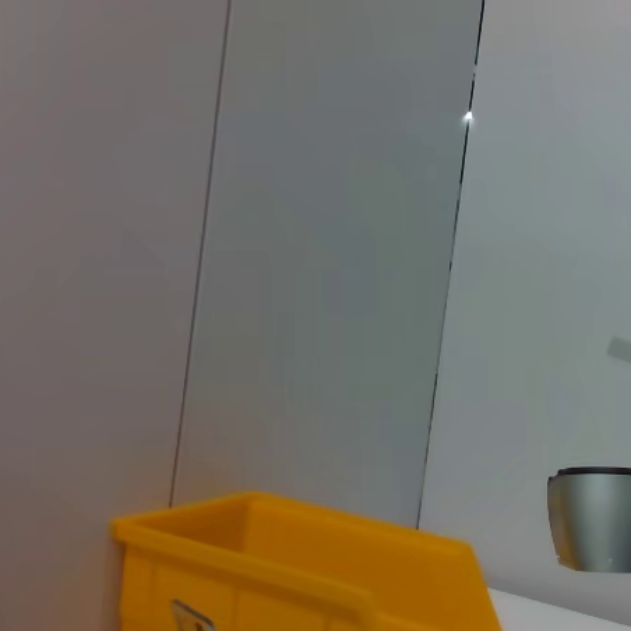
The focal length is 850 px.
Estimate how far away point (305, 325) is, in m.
0.690
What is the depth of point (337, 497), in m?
0.776
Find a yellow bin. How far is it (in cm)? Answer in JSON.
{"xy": [313, 588], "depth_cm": 46.4}
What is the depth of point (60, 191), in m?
0.462
